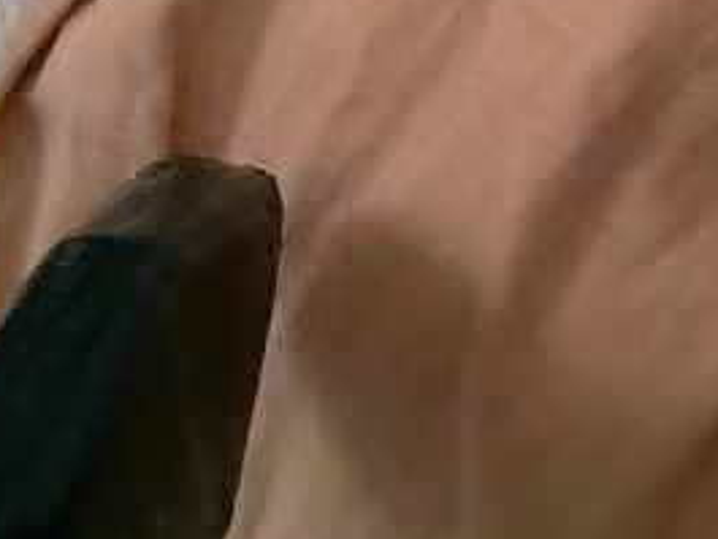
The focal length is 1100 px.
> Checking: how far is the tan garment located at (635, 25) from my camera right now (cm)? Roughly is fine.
~10 cm
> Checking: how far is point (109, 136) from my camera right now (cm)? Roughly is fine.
~12 cm
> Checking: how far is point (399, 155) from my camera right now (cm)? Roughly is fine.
~11 cm
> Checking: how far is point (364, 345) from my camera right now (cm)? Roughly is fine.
~11 cm
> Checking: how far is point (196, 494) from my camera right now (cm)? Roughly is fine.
~9 cm
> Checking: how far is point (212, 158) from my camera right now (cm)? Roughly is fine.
~11 cm
